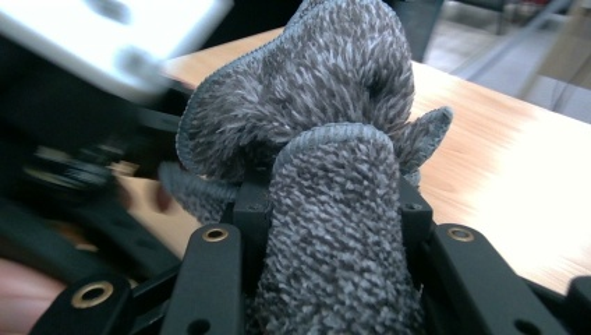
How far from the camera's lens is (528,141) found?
13.75 inches

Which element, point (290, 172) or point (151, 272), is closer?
point (290, 172)

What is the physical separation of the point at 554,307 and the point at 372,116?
58 millimetres

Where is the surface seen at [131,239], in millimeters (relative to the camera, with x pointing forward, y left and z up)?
(95, 52, -23)

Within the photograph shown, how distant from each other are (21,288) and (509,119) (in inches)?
18.48

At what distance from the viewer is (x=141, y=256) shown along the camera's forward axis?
3.75 inches

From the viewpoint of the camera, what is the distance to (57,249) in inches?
3.22

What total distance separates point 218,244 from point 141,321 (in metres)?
0.021

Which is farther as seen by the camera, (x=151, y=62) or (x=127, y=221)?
(x=127, y=221)

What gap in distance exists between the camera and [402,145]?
9.3 centimetres

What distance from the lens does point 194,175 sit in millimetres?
92

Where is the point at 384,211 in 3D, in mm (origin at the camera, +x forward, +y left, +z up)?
(70, -21, -10)

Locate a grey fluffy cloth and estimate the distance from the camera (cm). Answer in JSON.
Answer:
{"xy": [328, 140], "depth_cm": 7.5}

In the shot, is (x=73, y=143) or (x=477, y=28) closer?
(x=73, y=143)

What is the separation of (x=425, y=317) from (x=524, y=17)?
3896mm

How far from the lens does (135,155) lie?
13.0 centimetres

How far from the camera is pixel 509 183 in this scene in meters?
0.294

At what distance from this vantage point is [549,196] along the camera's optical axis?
11.19 inches
